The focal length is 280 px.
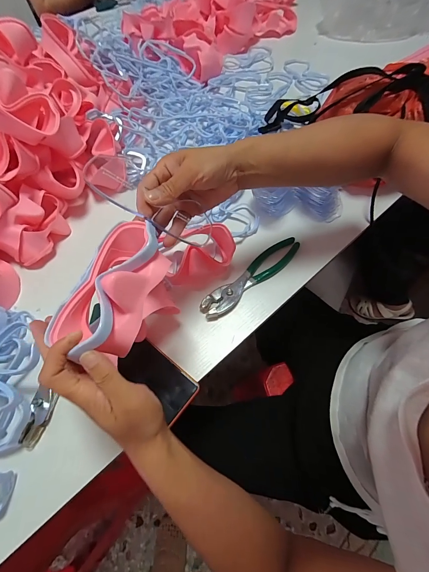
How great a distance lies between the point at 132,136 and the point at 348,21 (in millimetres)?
711

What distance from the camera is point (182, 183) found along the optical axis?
286mm

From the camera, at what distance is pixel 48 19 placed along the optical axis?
0.570 m

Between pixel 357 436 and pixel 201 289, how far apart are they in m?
0.313

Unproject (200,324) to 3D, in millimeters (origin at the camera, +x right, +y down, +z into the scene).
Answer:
(-21, 59, 428)

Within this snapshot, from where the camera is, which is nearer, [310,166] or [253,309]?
[310,166]

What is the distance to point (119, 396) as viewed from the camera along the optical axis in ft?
0.736

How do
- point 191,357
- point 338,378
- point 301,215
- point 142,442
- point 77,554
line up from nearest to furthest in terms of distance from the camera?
point 142,442 → point 191,357 → point 338,378 → point 301,215 → point 77,554

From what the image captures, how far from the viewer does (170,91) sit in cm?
65.0

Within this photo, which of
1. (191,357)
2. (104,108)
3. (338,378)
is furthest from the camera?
(104,108)

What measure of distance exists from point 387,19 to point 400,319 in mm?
979

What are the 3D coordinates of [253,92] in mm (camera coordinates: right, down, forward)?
(97, -488, 700)

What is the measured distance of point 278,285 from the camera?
447 mm

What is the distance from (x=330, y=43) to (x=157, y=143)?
63.8cm

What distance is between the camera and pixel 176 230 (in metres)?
0.314

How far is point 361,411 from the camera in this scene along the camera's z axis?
40.6cm

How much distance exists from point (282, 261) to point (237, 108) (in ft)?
1.277

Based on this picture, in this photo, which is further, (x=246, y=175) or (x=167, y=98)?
(x=167, y=98)

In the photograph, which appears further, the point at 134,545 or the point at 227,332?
the point at 134,545

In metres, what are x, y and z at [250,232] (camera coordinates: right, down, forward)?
(0.063, -0.096, 0.495)

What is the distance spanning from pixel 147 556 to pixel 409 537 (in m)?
1.059

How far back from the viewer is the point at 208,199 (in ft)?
1.074

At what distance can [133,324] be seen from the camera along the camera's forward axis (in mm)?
256
